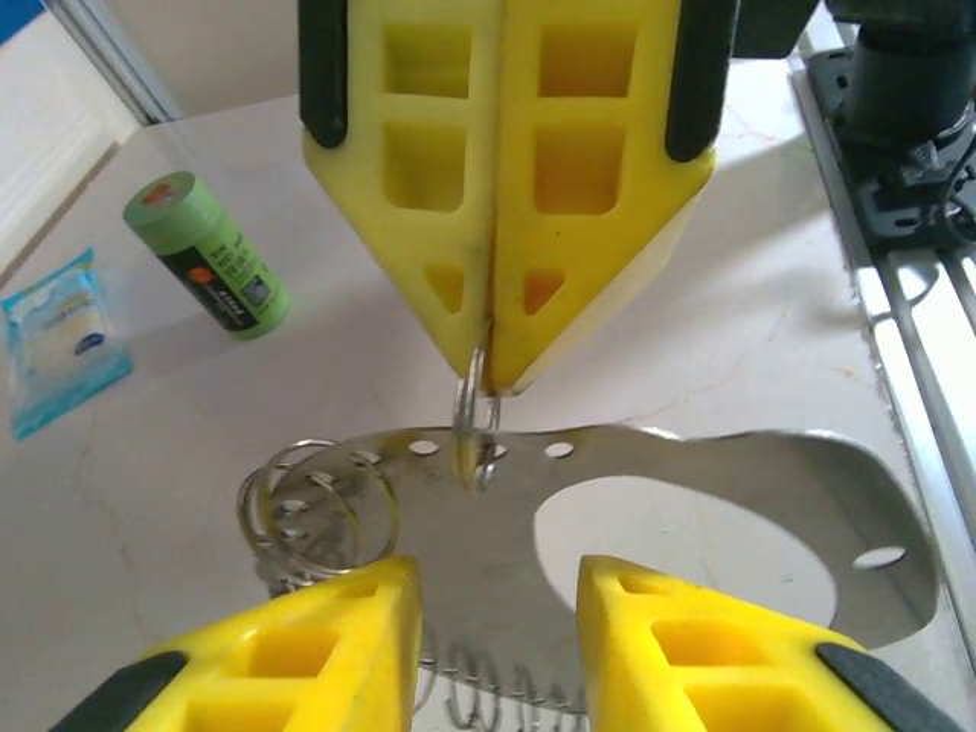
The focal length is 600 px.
Report x, y, z in mm for the green cylinder, relative to the camera, with axes x right, y down, z forward.
=> (-181, -87, 343)
The camera defines the axes x right, y down, z forward. What's the position of the blue packet relative to it in mm?
=> (-323, -12, 454)
